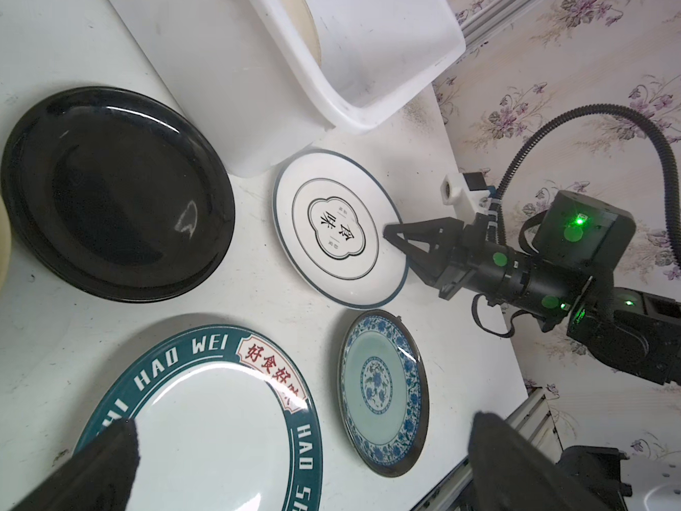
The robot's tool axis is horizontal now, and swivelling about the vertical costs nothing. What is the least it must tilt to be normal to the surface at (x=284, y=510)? 58°
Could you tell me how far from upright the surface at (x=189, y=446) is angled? 89°
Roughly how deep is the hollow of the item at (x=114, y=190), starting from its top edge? 0.014 meters
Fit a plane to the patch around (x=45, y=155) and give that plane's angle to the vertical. 69°
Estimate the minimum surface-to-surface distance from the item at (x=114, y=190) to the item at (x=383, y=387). 0.158 meters
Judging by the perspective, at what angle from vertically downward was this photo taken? 51°
